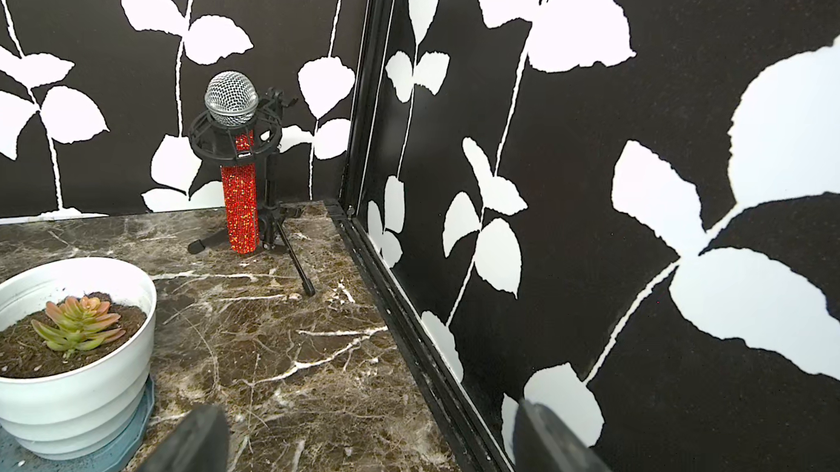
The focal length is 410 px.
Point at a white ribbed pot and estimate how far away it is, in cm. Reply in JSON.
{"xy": [65, 413], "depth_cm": 29.9}
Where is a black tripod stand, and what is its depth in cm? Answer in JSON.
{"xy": [210, 138], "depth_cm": 42.5}
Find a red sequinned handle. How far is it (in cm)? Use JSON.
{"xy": [238, 178], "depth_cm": 47.2}
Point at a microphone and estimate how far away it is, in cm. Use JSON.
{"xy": [231, 95], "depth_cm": 40.2}
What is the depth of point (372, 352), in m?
0.494
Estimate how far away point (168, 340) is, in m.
0.460
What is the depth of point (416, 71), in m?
0.587
